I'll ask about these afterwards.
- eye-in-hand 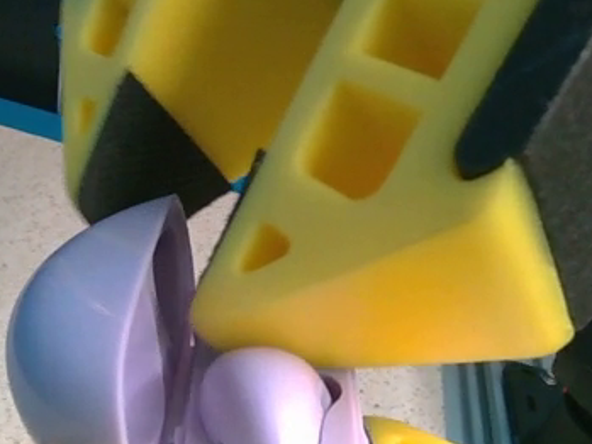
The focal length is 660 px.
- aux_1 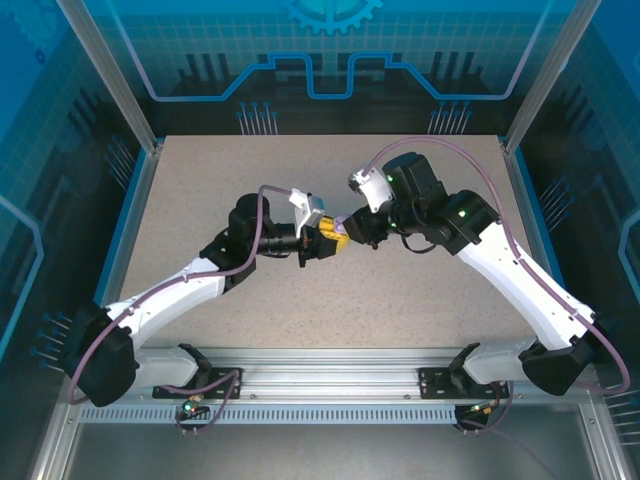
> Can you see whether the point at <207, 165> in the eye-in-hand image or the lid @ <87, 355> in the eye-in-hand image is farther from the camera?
The point at <207, 165> in the eye-in-hand image.
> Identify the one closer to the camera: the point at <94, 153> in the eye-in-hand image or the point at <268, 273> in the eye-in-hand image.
The point at <268, 273> in the eye-in-hand image.
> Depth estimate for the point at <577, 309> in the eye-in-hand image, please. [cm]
7.2 cm.
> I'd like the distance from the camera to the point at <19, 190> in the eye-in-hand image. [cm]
59.2 cm.
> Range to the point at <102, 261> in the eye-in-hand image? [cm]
7.2 cm.
